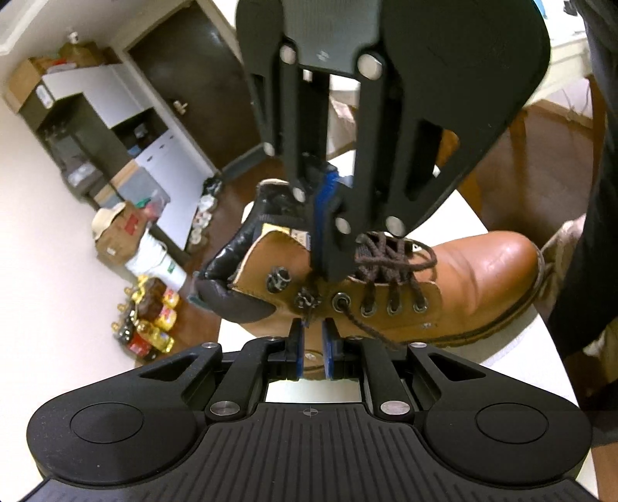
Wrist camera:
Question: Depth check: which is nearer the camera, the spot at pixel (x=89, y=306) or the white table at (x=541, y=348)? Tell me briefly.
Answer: The nearer one is the white table at (x=541, y=348).

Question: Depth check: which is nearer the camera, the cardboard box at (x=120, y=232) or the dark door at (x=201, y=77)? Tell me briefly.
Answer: The nearer one is the cardboard box.

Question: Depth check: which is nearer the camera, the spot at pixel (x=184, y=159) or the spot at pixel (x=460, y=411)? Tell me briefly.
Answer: The nearer one is the spot at pixel (x=460, y=411).

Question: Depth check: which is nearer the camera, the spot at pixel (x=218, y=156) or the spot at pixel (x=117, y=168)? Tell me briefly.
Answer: The nearer one is the spot at pixel (x=117, y=168).

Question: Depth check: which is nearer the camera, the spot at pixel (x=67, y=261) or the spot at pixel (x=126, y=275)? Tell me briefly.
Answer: The nearer one is the spot at pixel (x=67, y=261).

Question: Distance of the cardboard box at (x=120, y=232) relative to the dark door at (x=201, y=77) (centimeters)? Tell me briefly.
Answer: Roughly 210cm in a straight line.

